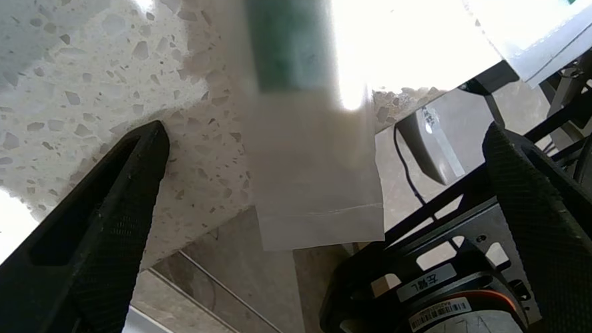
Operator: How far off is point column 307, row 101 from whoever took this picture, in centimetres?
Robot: 11.9
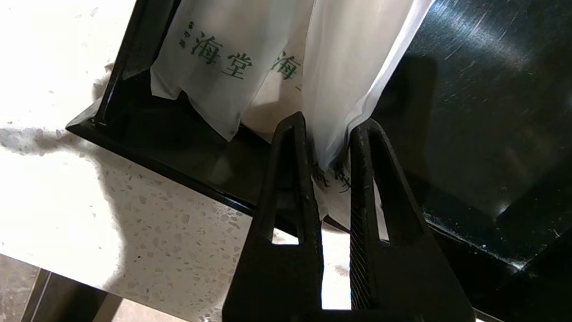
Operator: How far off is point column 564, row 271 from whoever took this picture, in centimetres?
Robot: 17.3
